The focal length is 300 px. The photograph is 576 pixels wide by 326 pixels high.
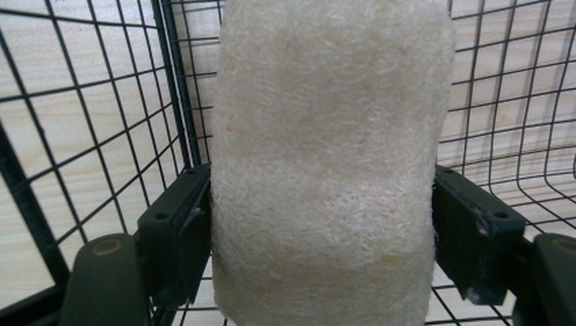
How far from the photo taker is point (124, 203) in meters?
0.143

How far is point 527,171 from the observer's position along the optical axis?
0.466ft

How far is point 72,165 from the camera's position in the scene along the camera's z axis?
13.4 cm

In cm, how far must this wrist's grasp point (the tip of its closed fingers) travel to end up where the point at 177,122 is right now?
6.2

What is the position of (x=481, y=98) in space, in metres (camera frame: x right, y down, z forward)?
(0.085, -0.028, 0.128)

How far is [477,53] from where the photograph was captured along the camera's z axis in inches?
4.76

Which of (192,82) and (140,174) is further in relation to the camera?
(192,82)

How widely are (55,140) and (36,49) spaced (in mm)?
38

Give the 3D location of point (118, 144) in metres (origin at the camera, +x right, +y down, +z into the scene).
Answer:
(-0.076, -0.008, 0.131)

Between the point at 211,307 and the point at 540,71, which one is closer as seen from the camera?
the point at 540,71

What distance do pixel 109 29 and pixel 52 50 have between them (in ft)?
0.082

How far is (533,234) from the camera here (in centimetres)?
15.6

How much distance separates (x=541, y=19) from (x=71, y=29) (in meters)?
0.185

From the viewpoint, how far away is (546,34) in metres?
0.120

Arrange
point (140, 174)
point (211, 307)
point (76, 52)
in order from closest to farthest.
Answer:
point (140, 174)
point (76, 52)
point (211, 307)

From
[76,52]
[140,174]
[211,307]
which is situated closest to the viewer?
[140,174]

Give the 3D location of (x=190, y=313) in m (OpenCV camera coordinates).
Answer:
(-0.057, 0.088, 0.172)

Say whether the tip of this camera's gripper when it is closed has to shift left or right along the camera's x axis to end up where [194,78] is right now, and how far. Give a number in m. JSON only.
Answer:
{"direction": "left", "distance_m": 0.047}

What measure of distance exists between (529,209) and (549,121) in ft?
0.154

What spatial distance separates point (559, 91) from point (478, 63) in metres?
0.039

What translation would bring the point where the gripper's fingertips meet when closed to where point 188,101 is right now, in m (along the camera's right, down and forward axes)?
(-0.051, -0.033, 0.009)

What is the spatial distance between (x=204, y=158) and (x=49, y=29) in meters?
0.076

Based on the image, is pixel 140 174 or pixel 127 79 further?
pixel 127 79

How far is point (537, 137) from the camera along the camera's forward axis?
136 millimetres

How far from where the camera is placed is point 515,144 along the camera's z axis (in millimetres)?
136

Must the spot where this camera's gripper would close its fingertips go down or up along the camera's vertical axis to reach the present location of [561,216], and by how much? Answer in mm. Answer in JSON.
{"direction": "down", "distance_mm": 20}

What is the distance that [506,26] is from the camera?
11.8 cm
